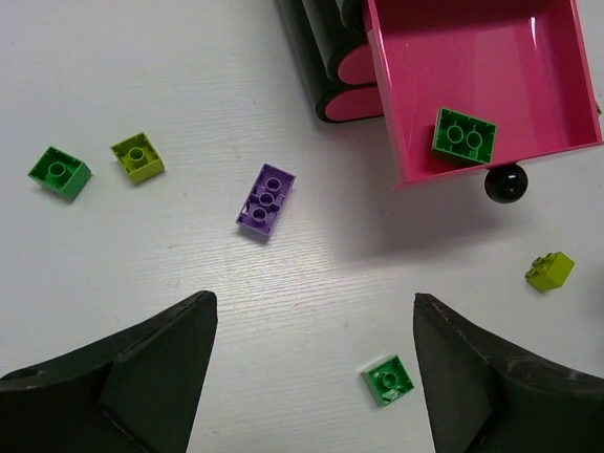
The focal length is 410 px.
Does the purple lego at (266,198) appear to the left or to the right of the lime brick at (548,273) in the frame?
left
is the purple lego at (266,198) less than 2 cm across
no
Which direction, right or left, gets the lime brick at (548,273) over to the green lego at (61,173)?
left
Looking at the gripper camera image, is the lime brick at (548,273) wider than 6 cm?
no
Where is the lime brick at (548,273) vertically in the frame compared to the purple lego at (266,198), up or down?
down
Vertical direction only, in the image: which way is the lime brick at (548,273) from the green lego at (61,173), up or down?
down
